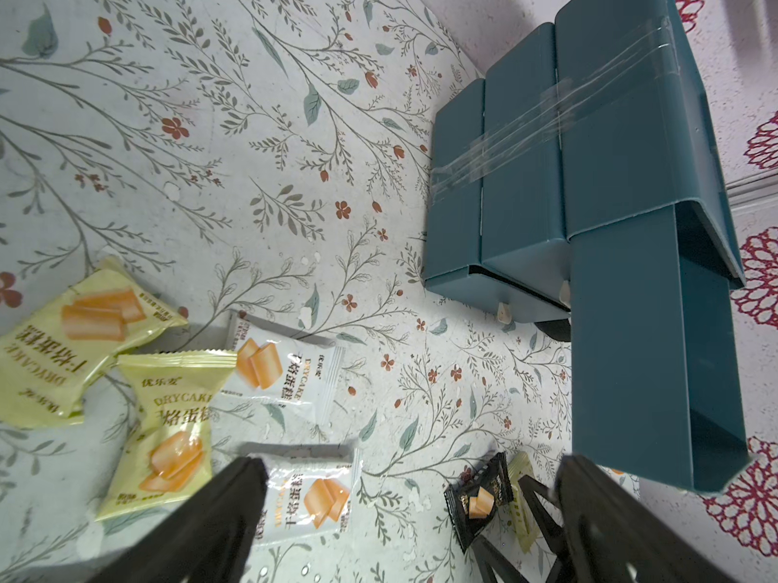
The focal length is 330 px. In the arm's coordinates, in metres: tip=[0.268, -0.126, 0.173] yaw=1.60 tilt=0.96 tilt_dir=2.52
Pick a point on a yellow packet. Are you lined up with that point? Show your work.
Yellow packet: at (165, 466)
Spot straight below the gripper: (255, 418)
Gap right in the picture: about -0.047 m
Gap up in the picture: about -0.015 m
Picture right, in the arm's axes = (cos(yaw), sin(yaw)) = (cos(1.60), sin(1.60)) = (-0.029, 1.000)
Picture up, in the arm's axes = (-sin(yaw), cos(yaw)) = (-1.000, -0.029)
Move = gap right * picture right + gap up * picture up = -0.047 * (-0.029, 1.000) + (-0.015) * (-1.000, -0.029) = (0.016, -0.047) m
Target = tip + move = (0.268, -0.126) + (0.016, -0.047) = (0.284, -0.173) m
Length of the move = sqrt(0.016^2 + (-0.047)^2) = 0.050 m
Lined up (within 0.02 m)? 0.050 >= 0.02, so no
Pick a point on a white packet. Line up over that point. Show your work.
White packet: at (288, 369)
Spot straight below the gripper: (255, 418)
Gap right in the picture: about 0.014 m
Gap up in the picture: about 0.031 m
Picture right, in the arm's axes = (cos(yaw), sin(yaw)) = (cos(1.60), sin(1.60)) = (-0.029, 1.000)
Picture up, in the arm's axes = (-sin(yaw), cos(yaw)) = (-1.000, -0.029)
Move = gap right * picture right + gap up * picture up = 0.014 * (-0.029, 1.000) + 0.031 * (-1.000, -0.029) = (-0.031, 0.013) m
Target = tip + move = (0.268, -0.126) + (-0.031, 0.013) = (0.237, -0.113) m
Length of the move = sqrt((-0.031)^2 + 0.013^2) = 0.034 m
Lined up to begin with (within 0.02 m)? 0.034 >= 0.02, so no
